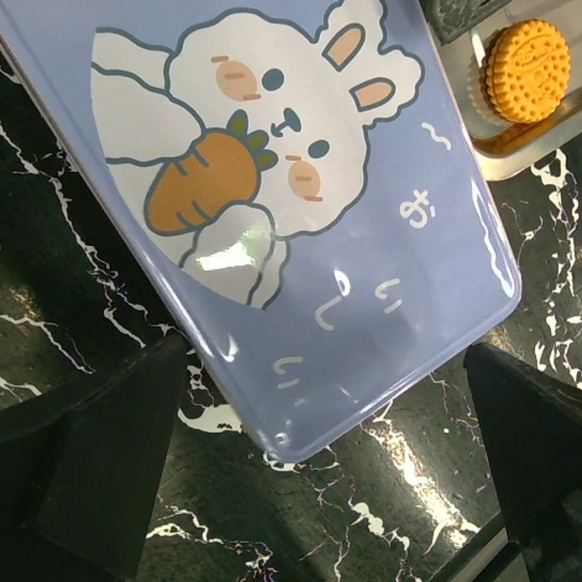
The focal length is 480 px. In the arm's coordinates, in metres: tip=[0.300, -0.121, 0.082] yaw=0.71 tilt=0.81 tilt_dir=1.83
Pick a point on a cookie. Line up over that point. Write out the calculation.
Cookie: at (530, 72)
Spot straight below the gripper: (316, 344)
Offset right in the image: about 0.131 m
Offset up in the image: about 0.114 m
Image right, in the arm's axes = (cos(yaw), sin(yaw)) = (cos(0.71), sin(0.71)) = (0.758, 0.652)
Image up, in the arm's axes = (-sin(yaw), cos(yaw)) = (-0.652, 0.758)
Move = offset right * image right + offset up * image up = 0.131 * (0.758, 0.652) + 0.114 * (-0.652, 0.758) = (0.025, 0.172) m
New position = tip + move = (0.300, -0.121) + (0.025, 0.172) = (0.325, 0.051) m
Distance to move = sqrt(0.025^2 + 0.172^2) = 0.174 m
Lined up before moving (within 0.02 m)? 0.174 >= 0.02, so no
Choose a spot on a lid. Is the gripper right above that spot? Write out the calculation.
Lid: at (310, 211)
Spot straight below the gripper: (316, 344)
Offset right in the image: about -0.001 m
Offset up in the image: about 0.043 m
Image right, in the arm's axes = (cos(yaw), sin(yaw)) = (cos(0.71), sin(0.71)) = (0.758, 0.652)
Image up, in the arm's axes = (-sin(yaw), cos(yaw)) = (-0.652, 0.758)
Move = offset right * image right + offset up * image up = -0.001 * (0.758, 0.652) + 0.043 * (-0.652, 0.758) = (-0.029, 0.032) m
New position = tip + move = (0.300, -0.121) + (-0.029, 0.032) = (0.271, -0.089) m
Distance to move = sqrt((-0.029)^2 + 0.032^2) = 0.043 m
Lined up (within 0.02 m)? 0.043 >= 0.02, so no
